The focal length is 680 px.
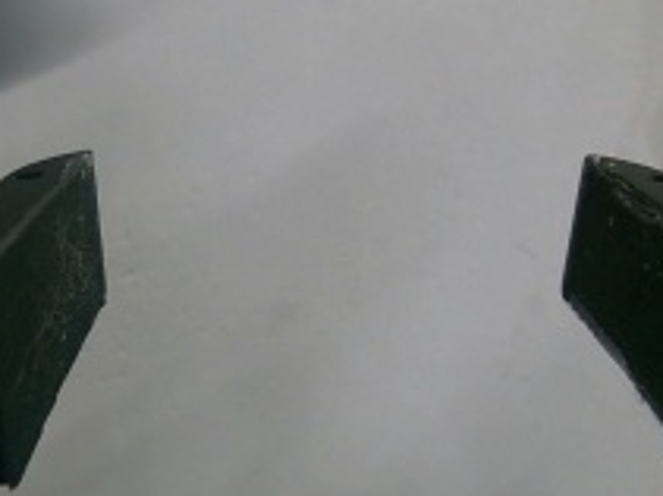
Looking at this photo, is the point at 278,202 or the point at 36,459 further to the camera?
the point at 278,202

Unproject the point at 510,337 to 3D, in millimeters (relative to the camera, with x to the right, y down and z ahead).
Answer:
(44, 22, 174)

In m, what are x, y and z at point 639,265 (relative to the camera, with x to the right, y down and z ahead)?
(0.040, 0.002, 0.092)

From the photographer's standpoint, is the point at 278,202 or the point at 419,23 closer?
the point at 278,202

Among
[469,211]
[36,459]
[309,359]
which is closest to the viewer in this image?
[36,459]

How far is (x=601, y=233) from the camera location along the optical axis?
101 mm

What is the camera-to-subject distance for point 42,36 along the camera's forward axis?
17.5cm

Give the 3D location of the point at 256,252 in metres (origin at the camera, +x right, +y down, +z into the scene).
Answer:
(-0.019, 0.001, 0.167)

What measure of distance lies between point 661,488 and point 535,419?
34mm

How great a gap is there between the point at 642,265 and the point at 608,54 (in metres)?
0.14

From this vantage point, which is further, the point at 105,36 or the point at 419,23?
the point at 419,23

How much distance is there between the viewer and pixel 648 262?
0.09 m

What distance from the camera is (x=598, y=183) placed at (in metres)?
0.10

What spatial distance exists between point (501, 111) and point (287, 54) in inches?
2.51

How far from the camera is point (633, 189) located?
9.6 cm

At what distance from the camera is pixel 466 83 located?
199 millimetres

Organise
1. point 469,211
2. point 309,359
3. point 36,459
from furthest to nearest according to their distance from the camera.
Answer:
1. point 469,211
2. point 309,359
3. point 36,459

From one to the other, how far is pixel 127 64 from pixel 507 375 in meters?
0.13

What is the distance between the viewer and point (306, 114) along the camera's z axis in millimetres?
184

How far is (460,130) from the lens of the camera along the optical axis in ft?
0.63

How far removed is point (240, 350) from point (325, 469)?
32 mm

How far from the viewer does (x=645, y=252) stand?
9.1 centimetres

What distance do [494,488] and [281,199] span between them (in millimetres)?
85
